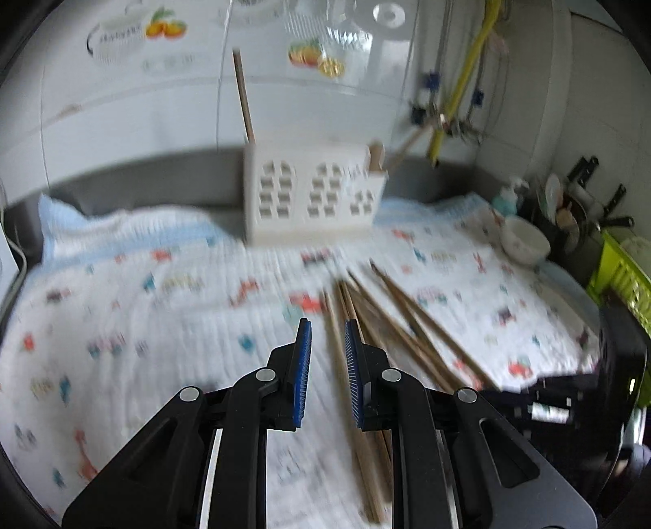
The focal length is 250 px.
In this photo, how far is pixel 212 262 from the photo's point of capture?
29.0 cm

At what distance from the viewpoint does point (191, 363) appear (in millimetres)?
184

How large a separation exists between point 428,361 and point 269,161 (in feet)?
0.88

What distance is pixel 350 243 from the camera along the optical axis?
37.1cm

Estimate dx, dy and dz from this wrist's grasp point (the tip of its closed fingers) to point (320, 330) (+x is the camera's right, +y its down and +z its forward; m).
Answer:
(-0.007, 0.030, 0.109)

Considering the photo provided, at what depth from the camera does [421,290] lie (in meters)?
0.31

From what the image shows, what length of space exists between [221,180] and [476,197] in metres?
0.54

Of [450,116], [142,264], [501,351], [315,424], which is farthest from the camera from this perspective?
[450,116]

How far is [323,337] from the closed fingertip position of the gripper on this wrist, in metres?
0.11

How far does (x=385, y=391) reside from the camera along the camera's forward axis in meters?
0.07

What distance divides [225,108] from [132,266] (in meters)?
0.26

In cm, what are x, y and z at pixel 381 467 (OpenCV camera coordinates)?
(4.0, 15.3, 13.9)

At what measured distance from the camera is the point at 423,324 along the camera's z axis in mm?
263

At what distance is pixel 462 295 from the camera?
31.3 cm

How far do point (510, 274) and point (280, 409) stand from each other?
1.537ft

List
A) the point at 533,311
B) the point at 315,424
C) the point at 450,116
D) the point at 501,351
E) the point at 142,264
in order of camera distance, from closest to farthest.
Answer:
the point at 315,424 → the point at 501,351 → the point at 142,264 → the point at 533,311 → the point at 450,116

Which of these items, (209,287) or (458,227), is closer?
(209,287)

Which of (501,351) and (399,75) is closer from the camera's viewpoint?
(501,351)

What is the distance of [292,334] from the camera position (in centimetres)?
23.0

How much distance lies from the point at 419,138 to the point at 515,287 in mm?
364

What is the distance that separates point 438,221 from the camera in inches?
19.55

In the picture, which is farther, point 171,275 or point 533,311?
point 533,311

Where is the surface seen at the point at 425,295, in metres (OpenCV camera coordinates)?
(0.126, 0.041, 0.304)

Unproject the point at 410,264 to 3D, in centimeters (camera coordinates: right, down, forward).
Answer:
(11.9, 0.2, 35.1)

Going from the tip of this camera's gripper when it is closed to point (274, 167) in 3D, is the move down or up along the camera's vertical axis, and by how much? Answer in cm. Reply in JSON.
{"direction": "up", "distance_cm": 14.3}

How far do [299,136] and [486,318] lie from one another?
1.311 feet

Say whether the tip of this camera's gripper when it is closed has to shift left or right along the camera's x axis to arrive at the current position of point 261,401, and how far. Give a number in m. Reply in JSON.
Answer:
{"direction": "left", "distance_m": 0.021}
